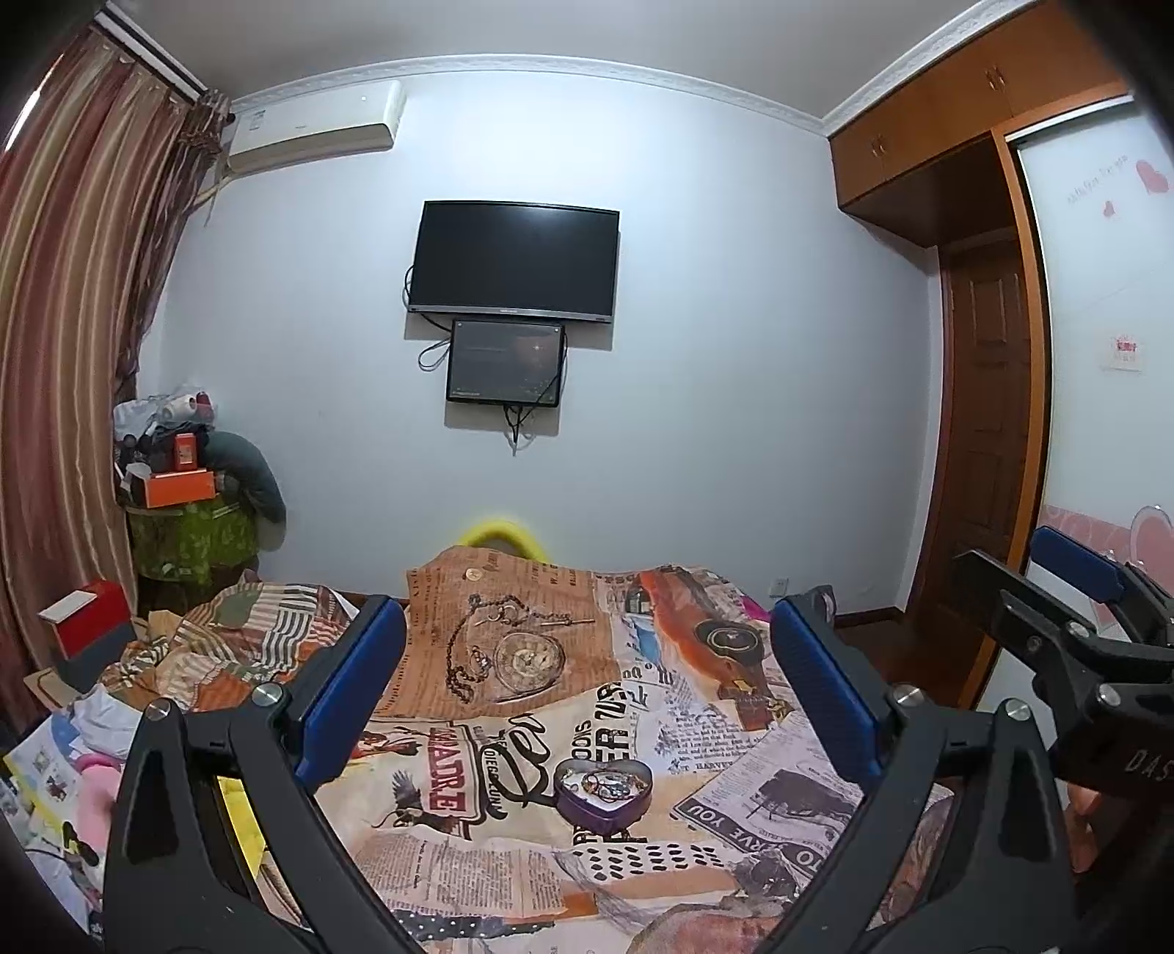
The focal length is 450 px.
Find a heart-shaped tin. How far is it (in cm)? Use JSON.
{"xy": [604, 789], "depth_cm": 37.2}
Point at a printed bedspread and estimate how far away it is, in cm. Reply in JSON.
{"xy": [771, 793], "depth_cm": 36.8}
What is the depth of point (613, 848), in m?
0.300
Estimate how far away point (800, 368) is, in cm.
171.6
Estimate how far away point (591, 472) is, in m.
1.667
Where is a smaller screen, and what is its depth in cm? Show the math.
Pixel: (507, 362)
Endpoints: (448, 359), (561, 365)
Apparent span = √((561 - 448)² + (365 - 359)²) = 113 px
Real span ≈ 39.5 cm
Depth = focal length · real span / apparent span = 450 · 39.5 / 113 = 157.3 cm
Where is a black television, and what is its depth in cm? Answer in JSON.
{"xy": [514, 261], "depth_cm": 145.9}
